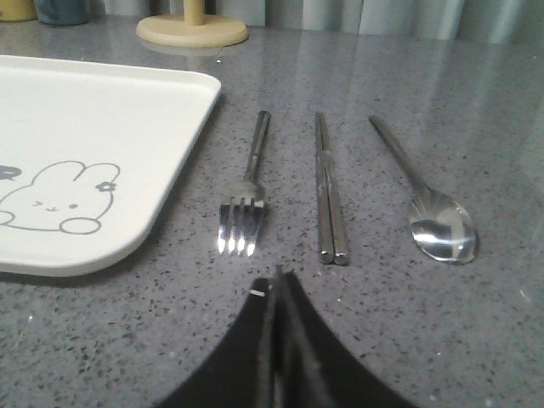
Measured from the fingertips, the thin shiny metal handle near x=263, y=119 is 24.5 cm away.
